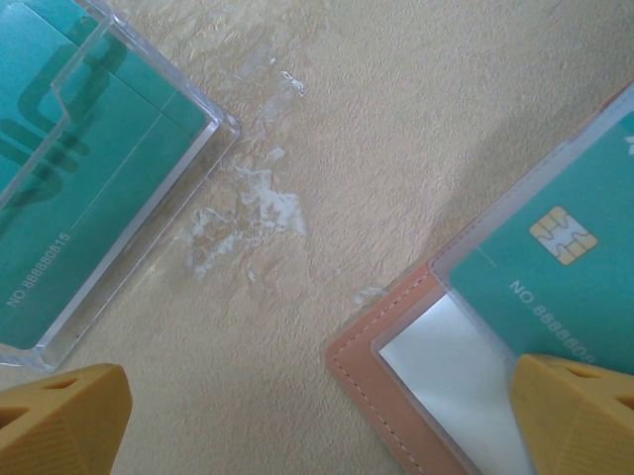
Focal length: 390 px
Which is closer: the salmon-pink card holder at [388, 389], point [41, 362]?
the salmon-pink card holder at [388, 389]
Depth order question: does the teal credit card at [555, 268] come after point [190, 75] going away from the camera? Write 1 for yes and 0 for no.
0
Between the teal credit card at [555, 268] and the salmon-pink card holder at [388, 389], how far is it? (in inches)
2.0 in
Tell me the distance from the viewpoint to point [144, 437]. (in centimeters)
11.7 cm
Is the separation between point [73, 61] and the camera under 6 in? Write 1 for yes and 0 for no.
1
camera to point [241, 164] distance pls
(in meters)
0.128 m
